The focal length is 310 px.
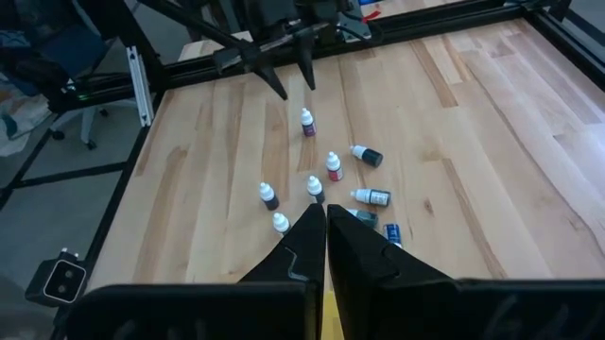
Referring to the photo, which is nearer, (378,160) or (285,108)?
(378,160)

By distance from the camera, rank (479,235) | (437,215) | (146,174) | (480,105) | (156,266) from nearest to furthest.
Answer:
1. (479,235)
2. (437,215)
3. (156,266)
4. (480,105)
5. (146,174)

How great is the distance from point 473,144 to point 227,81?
46.9cm

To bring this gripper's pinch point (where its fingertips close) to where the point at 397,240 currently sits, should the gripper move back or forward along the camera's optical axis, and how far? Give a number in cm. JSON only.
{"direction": "forward", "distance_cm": 22.7}

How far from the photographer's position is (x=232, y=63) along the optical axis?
0.412m

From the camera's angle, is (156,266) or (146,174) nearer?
(156,266)

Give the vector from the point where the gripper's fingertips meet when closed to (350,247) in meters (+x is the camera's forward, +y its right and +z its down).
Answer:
(-0.031, 0.002, 0.002)

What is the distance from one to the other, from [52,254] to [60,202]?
354 millimetres

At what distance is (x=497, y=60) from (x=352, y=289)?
1.873 feet

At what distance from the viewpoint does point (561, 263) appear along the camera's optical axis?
303 mm

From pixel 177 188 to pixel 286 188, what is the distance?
0.580 feet

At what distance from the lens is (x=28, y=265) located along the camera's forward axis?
1.515m

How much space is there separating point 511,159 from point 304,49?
30.7cm

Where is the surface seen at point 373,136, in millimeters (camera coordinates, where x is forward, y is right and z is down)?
(459, 109, -47)

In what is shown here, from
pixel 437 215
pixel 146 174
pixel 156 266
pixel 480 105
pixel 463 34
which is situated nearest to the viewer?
pixel 437 215

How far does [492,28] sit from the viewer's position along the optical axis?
22.22 inches

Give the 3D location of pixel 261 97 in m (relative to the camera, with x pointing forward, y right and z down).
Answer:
(0.579, -0.073, -0.132)

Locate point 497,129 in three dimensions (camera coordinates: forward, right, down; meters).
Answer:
(0.420, 0.271, -0.052)

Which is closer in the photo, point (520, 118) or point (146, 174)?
point (520, 118)

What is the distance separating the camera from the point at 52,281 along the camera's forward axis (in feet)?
1.172

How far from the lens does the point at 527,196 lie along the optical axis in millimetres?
352

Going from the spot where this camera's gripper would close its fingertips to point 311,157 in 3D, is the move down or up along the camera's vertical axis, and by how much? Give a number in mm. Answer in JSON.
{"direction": "up", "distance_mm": 34}

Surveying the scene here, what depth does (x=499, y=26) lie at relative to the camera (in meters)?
0.565

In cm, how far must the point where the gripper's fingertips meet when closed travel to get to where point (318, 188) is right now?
27.5

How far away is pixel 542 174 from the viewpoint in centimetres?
36.6

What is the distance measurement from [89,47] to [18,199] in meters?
1.024

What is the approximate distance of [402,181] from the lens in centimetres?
40.0
